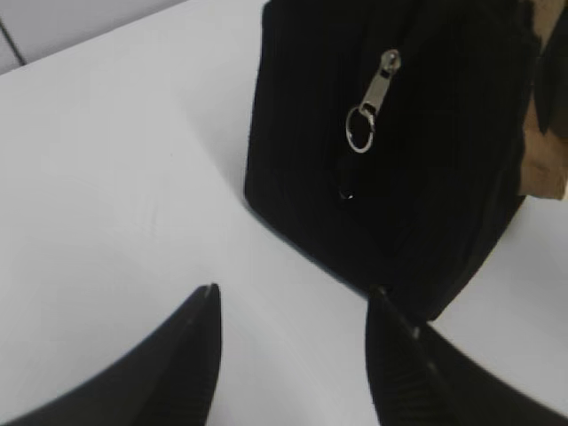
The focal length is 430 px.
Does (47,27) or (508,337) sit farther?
(47,27)

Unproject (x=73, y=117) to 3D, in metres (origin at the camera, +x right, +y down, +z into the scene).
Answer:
(-0.173, -0.067, 0.356)

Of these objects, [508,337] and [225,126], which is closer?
[508,337]

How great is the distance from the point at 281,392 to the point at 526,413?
0.641 ft

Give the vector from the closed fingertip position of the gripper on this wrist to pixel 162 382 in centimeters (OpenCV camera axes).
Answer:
(-2.3, -0.2, -4.7)

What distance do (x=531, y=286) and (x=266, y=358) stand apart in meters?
0.16

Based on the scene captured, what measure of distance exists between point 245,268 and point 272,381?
7.0 cm

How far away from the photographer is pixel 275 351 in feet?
0.83

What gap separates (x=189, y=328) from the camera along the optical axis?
0.300 feet

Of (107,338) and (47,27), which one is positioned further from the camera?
(47,27)

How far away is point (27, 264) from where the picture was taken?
292 mm

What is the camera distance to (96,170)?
0.33m

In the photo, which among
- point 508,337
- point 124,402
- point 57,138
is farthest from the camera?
point 57,138

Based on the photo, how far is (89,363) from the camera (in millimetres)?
255

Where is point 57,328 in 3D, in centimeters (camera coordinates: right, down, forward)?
(-13.9, 7.8, 26.7)

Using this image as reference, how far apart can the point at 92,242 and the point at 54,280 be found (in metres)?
0.03

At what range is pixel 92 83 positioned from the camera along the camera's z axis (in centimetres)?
37.7

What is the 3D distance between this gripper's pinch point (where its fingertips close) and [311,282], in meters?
0.15

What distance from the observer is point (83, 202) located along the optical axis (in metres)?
0.31

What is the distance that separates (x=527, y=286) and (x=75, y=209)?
30.0 centimetres

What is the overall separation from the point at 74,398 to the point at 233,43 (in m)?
0.39

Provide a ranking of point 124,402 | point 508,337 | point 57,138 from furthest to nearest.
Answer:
point 57,138 > point 508,337 > point 124,402

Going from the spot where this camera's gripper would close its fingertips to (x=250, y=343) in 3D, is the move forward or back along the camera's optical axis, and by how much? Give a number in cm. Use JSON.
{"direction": "forward", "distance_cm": 13.5}

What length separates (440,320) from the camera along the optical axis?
0.838ft

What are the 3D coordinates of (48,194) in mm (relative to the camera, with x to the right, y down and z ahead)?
(-173, -4, 320)

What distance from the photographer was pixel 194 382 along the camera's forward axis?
0.306ft

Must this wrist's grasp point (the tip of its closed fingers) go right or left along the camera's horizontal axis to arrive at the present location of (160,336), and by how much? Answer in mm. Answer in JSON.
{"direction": "left", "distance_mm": 28}
